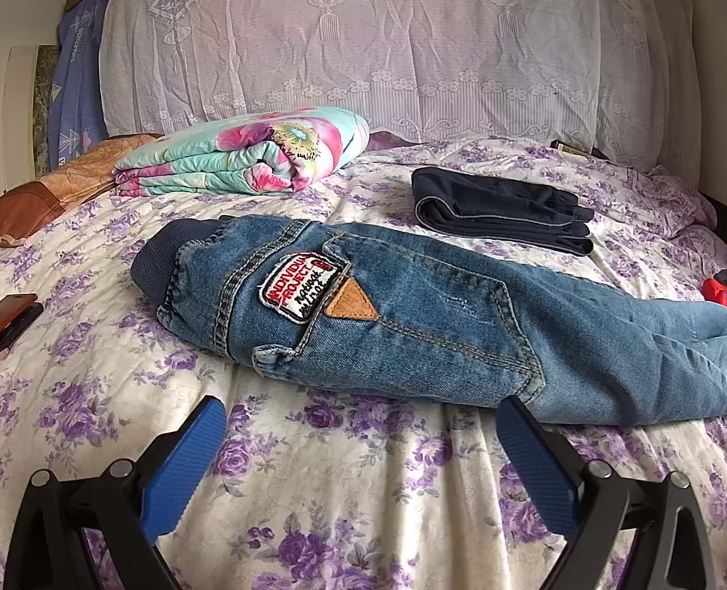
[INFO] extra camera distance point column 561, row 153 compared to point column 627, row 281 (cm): 31.6
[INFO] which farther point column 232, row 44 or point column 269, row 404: point column 232, row 44
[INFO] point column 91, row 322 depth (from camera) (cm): 18.5
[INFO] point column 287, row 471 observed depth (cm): 13.3
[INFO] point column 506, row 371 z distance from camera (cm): 13.3
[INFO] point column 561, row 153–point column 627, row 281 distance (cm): 47.1
